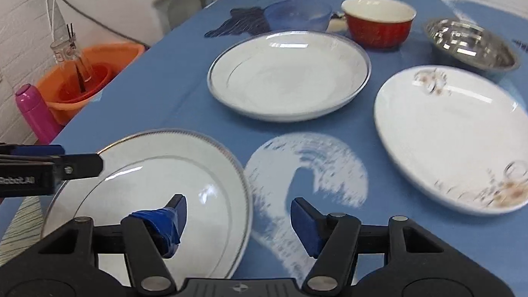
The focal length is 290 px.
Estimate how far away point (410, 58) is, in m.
0.327
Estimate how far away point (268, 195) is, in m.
0.218
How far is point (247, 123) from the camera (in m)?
0.285
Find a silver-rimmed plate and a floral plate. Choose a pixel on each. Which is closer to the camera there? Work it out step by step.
Silver-rimmed plate: at (289, 74), depth ≈ 32.8 cm
Floral plate: at (459, 139), depth ≈ 21.1 cm
Comparison: 21.1 < 32.8
Closer to the camera: floral plate
